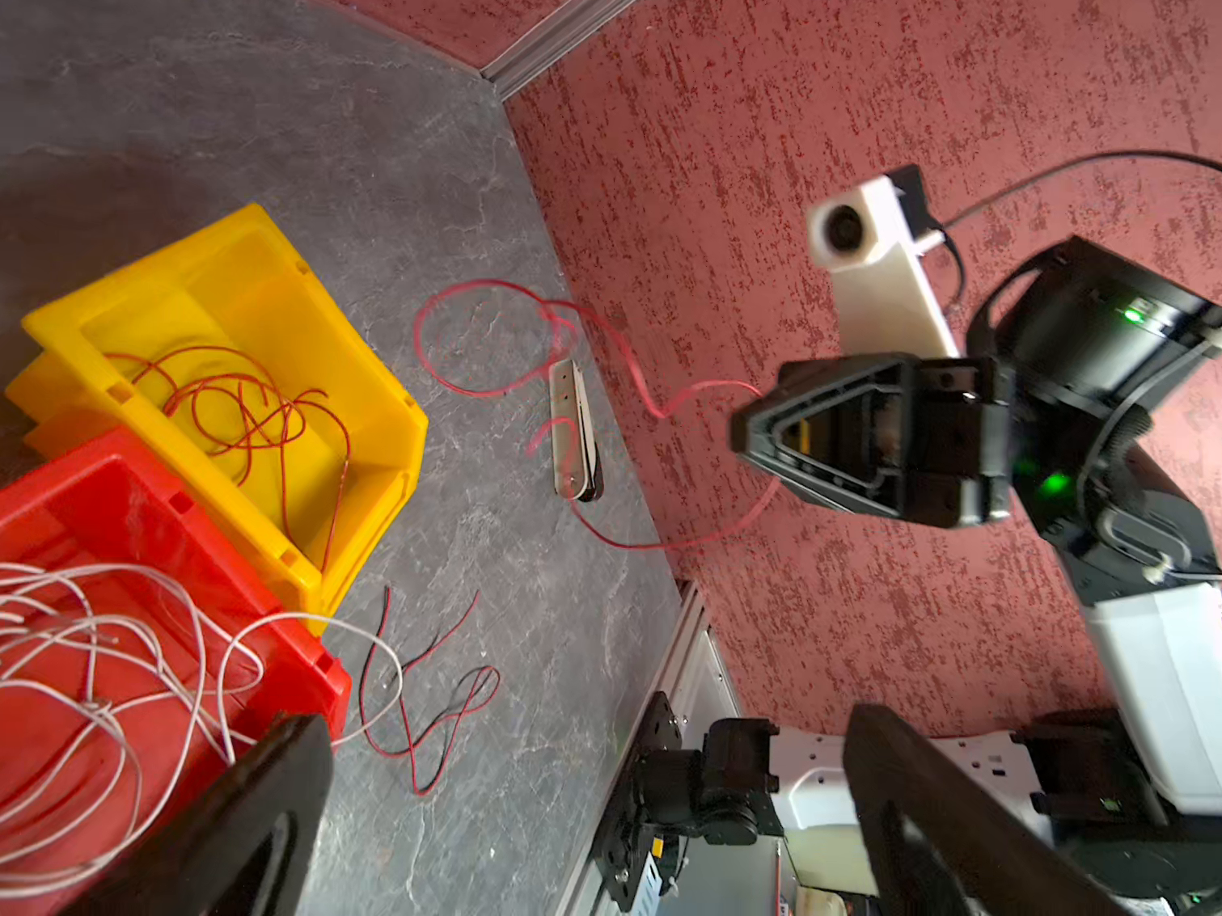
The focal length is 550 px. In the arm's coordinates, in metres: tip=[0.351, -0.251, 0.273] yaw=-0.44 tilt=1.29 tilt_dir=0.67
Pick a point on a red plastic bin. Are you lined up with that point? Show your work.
Red plastic bin: pixel (100, 506)
Going straight down, the gripper lands at: (39, 774)
Gap right in the image ~ -0.029 m (measured parallel to the ground, though from here the point appears right of the landing spot)
Gap up in the image ~ 0.086 m
Image right, in the arm's axes = (cos(yaw), sin(yaw)) = (cos(-0.44), sin(-0.44)) = (0.905, -0.426)
Image up, in the arm's axes = (-sin(yaw), cos(yaw)) = (0.426, 0.905)
Move = gap right * image right + gap up * image up = -0.029 * (0.905, -0.426) + 0.086 * (0.426, 0.905) = (0.010, 0.090) m
New position = tip + move = (0.351, -0.251) + (0.010, 0.090) = (0.361, -0.161) m
Length of the move = sqrt(0.010**2 + 0.090**2) = 0.091 m
Lined up (within 0.02 m)? 0.091 >= 0.02, so no
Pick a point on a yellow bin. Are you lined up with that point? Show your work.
Yellow bin: pixel (230, 287)
Going straight down, the gripper lands at: (39, 774)
Gap right in the image ~ -0.019 m (measured parallel to the ground, though from here the point appears right of the landing spot)
Gap up in the image ~ 0.216 m
Image right, in the arm's axes = (cos(yaw), sin(yaw)) = (cos(-0.44), sin(-0.44)) = (0.905, -0.426)
Image up, in the arm's axes = (-sin(yaw), cos(yaw)) = (0.426, 0.905)
Move = gap right * image right + gap up * image up = -0.019 * (0.905, -0.426) + 0.216 * (0.426, 0.905) = (0.075, 0.204) m
New position = tip + move = (0.351, -0.251) + (0.075, 0.204) = (0.426, -0.047) m
Length of the move = sqrt(0.075**2 + 0.204**2) = 0.217 m
Lined up (within 0.02 m)? 0.217 >= 0.02, so no
